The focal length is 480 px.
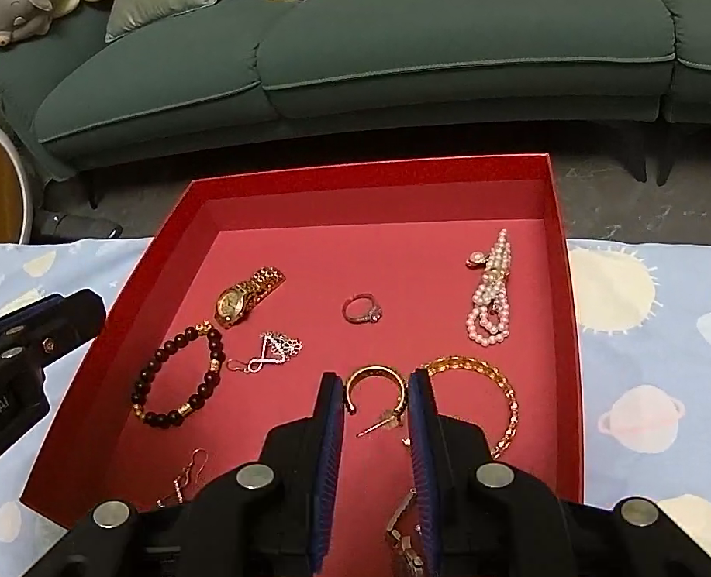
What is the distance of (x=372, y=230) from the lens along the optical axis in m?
0.309

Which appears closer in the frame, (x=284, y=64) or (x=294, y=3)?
(x=284, y=64)

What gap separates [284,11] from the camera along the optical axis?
0.836 m

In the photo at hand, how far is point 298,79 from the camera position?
0.747 m

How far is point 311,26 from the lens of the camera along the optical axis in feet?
2.403

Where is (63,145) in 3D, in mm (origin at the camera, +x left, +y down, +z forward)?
(730, -341, 986)

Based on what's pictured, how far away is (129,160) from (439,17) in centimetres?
78.2

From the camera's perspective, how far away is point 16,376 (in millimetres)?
93

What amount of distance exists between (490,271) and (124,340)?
0.210m

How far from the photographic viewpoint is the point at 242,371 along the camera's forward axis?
261mm

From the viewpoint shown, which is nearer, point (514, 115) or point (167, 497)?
point (167, 497)

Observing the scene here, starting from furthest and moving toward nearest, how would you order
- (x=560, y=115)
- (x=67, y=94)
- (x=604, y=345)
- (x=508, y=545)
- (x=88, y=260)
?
(x=67, y=94)
(x=560, y=115)
(x=88, y=260)
(x=604, y=345)
(x=508, y=545)

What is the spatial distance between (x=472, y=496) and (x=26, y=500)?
217 millimetres

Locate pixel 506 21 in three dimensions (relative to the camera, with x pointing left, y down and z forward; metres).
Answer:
(-0.225, -0.400, 0.610)

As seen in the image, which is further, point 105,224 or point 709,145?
point 105,224

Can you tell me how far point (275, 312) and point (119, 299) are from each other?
3.71 inches

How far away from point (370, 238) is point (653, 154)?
0.775 metres

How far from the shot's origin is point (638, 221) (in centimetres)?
74.4

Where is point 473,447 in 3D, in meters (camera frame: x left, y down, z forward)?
(-0.023, 0.032, 0.090)

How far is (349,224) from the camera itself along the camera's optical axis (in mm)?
318

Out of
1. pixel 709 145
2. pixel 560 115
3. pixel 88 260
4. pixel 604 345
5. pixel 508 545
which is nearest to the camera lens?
pixel 508 545

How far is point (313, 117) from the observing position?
82.0cm

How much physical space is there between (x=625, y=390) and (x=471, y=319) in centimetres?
8.8
